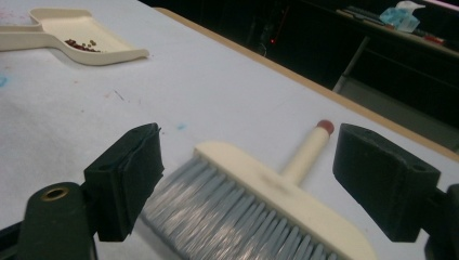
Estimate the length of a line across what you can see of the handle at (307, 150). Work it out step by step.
True size ≈ 1.9 cm
Endpoints: (301, 146), (316, 156)
Apparent size = √((316 - 301)² + (156 - 146)²) = 18 px
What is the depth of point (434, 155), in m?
0.344
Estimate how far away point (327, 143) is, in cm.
30.1
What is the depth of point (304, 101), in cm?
38.3
